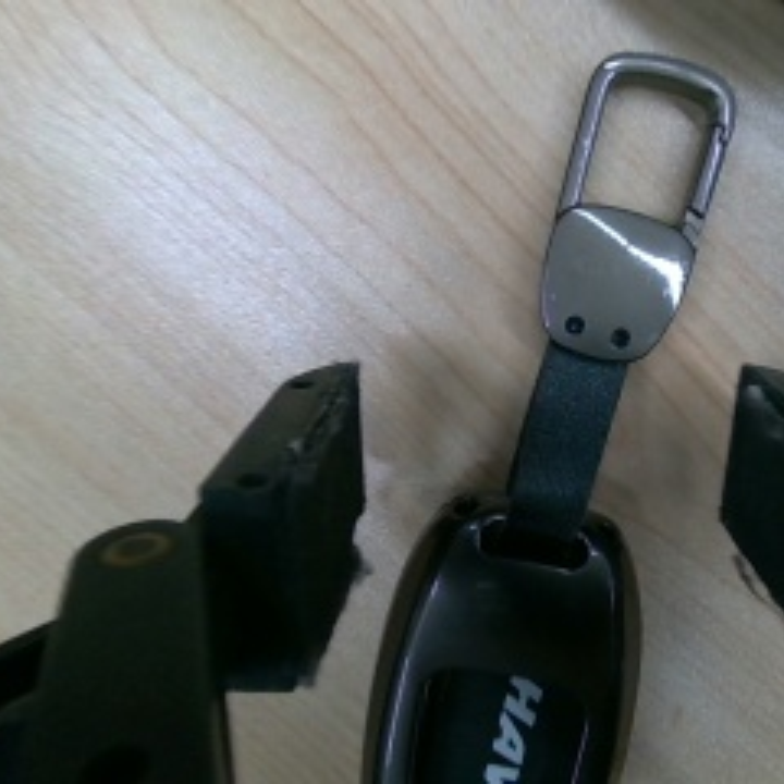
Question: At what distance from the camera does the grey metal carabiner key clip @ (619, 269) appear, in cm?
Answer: ~10 cm.

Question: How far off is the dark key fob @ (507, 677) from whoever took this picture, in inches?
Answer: ~4 in.

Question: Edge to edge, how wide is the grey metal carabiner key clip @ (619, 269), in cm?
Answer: ~2 cm.

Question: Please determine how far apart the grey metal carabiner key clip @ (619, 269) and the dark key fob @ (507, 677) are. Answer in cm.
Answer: ~6 cm.

